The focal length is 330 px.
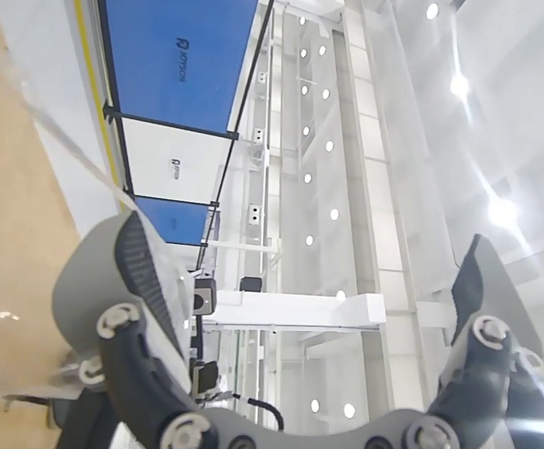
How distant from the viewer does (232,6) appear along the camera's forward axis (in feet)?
7.367

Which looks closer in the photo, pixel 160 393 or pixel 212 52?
pixel 160 393

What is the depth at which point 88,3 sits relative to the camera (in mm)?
2257

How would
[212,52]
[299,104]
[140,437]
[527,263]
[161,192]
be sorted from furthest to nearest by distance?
1. [299,104]
2. [161,192]
3. [527,263]
4. [212,52]
5. [140,437]

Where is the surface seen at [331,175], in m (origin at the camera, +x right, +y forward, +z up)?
(1.077, 5.865, 0.880)

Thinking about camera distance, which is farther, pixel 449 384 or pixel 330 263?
pixel 330 263

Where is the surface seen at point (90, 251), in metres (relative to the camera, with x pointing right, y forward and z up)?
(-0.051, 0.097, -0.008)

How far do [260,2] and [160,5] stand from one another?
683 mm

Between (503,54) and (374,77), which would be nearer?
(503,54)

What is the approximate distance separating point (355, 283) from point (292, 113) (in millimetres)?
3658

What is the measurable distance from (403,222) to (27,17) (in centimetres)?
476.0

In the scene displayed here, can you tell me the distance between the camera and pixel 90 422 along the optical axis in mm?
79

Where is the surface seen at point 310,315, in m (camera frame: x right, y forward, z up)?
(0.583, 4.878, -1.367)

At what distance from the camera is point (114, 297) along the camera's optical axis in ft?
0.291

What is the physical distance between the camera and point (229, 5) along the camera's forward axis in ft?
7.348

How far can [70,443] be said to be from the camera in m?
0.075

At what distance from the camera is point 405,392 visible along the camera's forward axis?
4.221 m

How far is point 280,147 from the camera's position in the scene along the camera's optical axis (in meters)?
6.541

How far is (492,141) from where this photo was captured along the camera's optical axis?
12.040 ft

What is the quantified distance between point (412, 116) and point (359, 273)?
259.2cm

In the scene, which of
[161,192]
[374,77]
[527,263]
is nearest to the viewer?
[527,263]

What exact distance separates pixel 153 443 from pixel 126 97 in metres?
3.468

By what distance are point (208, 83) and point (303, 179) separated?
3.765m
